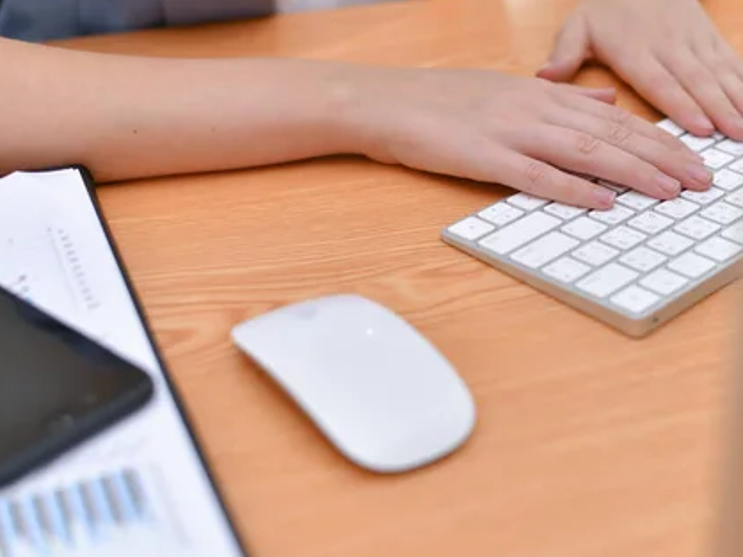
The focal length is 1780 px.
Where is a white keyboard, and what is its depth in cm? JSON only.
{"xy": [635, 237], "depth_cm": 86.0}
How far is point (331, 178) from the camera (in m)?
0.941
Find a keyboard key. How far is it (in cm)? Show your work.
Pixel: (519, 234)
Edges: (482, 246), (557, 219)
Apparent span = √((557 − 482)² + (246 − 219)²) = 80 px
Actual span ≈ 3.9 cm
Distance from the camera = focal length × actual span ÷ apparent span = 1780 × 3.9 ÷ 80 = 86.8 cm
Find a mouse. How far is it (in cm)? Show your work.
Pixel: (363, 379)
Edges: (258, 315), (463, 442)
Apparent span = √((463 − 258)² + (442 − 315)²) = 241 px
Actual span ≈ 10.3 cm
Distance from the camera = focal length × actual span ÷ apparent span = 1780 × 10.3 ÷ 241 = 76.1 cm
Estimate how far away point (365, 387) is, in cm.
75.6
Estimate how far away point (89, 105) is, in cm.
93.2
